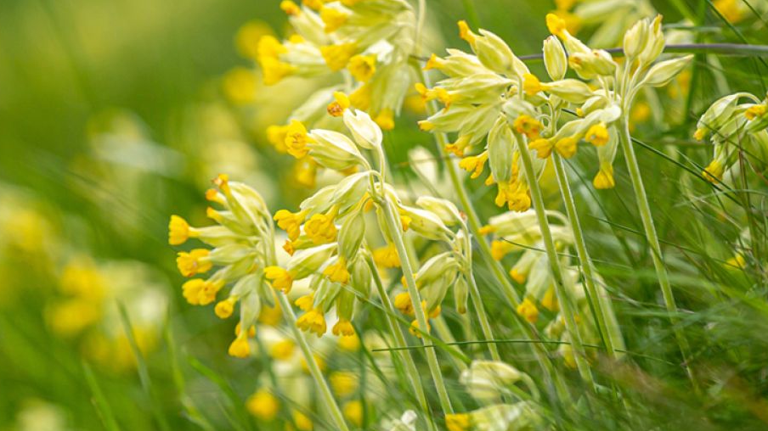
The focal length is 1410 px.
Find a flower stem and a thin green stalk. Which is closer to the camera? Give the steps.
Flower stem: pixel (499, 269), depth ~ 38.1 cm
Thin green stalk: pixel (651, 235), depth ~ 34.0 cm
Depths: 34.0 < 38.1
Closer: thin green stalk
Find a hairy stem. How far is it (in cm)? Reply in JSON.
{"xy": [554, 262], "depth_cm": 34.6}
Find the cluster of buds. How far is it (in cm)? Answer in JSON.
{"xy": [331, 224], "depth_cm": 35.0}
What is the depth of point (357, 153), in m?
0.36
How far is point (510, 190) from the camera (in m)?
0.36
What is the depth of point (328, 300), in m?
0.36
